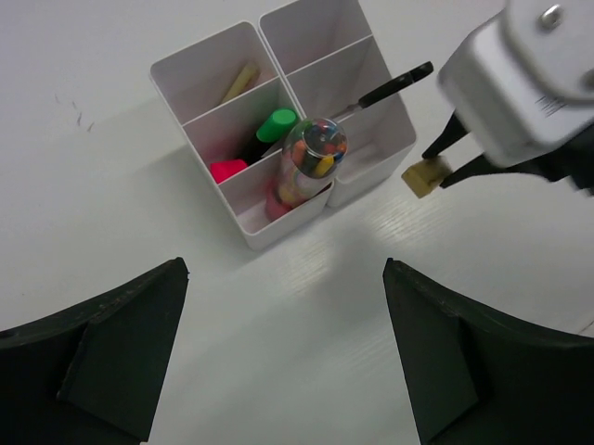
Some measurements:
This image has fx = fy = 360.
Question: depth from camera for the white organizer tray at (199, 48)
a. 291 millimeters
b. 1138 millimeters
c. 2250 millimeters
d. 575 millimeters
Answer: a. 291 millimeters

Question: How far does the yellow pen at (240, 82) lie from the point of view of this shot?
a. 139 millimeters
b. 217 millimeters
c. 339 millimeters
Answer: c. 339 millimeters

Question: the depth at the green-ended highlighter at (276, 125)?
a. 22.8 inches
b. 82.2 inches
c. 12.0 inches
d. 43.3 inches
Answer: c. 12.0 inches

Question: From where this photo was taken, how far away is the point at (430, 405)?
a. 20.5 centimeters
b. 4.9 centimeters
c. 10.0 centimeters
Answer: c. 10.0 centimeters

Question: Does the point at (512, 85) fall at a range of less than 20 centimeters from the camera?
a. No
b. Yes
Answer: b. Yes

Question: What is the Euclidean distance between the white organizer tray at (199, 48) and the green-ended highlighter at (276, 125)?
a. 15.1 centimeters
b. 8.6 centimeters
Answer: b. 8.6 centimeters

